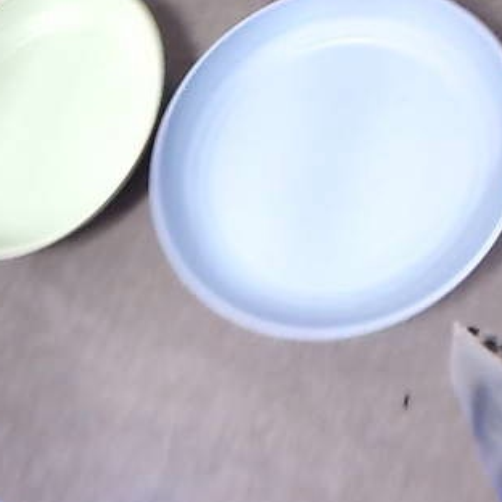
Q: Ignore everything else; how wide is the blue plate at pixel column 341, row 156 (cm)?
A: 20.4 cm
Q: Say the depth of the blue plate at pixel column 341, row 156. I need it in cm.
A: 39.9 cm
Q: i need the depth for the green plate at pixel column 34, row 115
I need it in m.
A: 0.498 m
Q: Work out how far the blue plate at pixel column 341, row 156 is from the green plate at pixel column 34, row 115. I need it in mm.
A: 221 mm
